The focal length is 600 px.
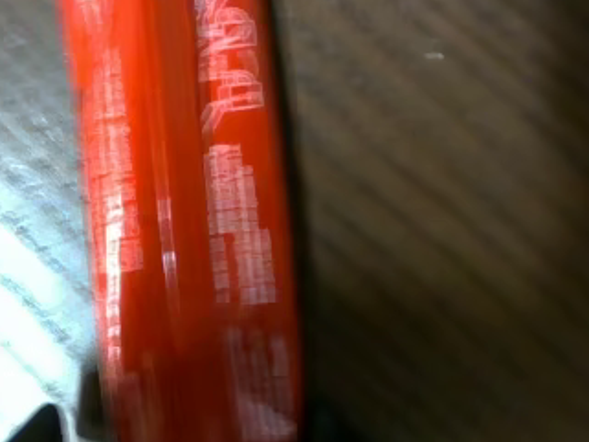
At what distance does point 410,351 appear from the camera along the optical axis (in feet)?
0.320

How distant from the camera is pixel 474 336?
98 millimetres

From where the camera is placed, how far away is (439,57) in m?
0.091

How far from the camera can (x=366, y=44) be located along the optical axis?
0.296ft

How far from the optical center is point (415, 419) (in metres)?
0.099

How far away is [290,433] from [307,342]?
0.015 m

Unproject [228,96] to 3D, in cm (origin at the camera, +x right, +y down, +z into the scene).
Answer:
(-0.9, -1.7, 8.2)

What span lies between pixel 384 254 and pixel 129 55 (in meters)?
0.048

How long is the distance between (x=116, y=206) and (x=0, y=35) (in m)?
0.034

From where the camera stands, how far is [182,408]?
82mm

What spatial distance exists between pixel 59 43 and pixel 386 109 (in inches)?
1.97

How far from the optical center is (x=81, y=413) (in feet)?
0.316

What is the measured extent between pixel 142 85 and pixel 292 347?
43mm

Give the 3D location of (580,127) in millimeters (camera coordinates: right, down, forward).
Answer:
(40, -13, 94)

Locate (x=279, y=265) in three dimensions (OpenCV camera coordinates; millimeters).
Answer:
(-2, 6, 86)

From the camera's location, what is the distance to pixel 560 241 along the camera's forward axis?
96 millimetres

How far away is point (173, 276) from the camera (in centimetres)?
8.1

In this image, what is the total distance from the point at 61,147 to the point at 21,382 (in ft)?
0.135
